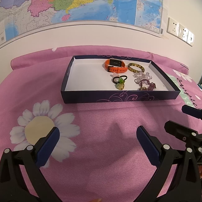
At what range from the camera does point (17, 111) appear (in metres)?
0.150

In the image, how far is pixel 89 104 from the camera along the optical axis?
7.24 inches

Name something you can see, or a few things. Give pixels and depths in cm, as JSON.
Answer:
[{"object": "pink flowered bedspread", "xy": [97, 118], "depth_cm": 16.4}, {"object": "shallow dark-blue cardboard tray", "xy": [120, 98], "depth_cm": 18.6}]

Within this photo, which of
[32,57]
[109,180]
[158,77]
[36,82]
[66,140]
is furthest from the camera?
[32,57]

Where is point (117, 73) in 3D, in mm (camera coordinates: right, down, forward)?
(47, -78, 267)

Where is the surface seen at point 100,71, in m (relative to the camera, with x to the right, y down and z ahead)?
(0.000, -0.084, 0.266)

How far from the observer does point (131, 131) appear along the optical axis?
0.150 meters

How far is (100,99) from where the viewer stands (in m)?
0.181

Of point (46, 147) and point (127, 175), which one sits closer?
point (46, 147)

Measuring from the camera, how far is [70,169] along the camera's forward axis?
100 millimetres

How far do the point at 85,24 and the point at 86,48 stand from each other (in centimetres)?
10.5

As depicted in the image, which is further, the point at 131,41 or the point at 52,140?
the point at 131,41

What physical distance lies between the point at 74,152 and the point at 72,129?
39mm

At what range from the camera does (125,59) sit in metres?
0.310

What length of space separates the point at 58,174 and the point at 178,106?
30.0 cm

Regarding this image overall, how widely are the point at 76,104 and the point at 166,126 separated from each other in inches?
6.38

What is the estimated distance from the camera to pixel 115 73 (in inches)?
10.41

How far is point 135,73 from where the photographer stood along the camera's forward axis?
27.7 cm
